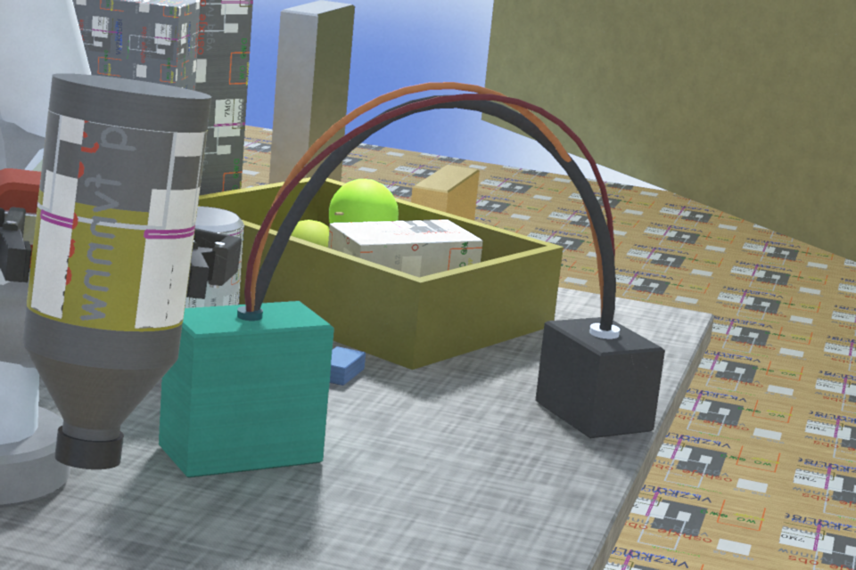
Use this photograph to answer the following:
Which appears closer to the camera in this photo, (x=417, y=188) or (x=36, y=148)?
(x=36, y=148)

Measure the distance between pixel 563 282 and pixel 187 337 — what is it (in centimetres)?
361.8

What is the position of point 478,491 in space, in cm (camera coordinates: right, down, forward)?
(3.4, 14.1, 112.3)

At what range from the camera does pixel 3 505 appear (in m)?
1.03

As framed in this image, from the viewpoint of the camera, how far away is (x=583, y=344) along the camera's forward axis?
123.7cm

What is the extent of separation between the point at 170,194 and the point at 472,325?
27.69 inches

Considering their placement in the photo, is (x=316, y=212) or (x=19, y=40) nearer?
(x=19, y=40)

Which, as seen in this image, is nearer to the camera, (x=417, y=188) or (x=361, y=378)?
(x=361, y=378)

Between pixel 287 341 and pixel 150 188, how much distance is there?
1.322ft

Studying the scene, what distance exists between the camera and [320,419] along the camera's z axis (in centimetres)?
113.2

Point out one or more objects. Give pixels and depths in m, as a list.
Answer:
- block (346, 365): 1.297 m

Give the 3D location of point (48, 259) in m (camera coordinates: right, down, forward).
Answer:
(-0.165, -0.011, 0.716)

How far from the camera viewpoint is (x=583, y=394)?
4.064ft

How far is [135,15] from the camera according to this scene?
4.239ft

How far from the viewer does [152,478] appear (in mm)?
1092

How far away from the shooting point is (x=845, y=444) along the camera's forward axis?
3626 millimetres

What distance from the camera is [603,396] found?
1229 millimetres

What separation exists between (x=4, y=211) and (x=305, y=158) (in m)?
0.28
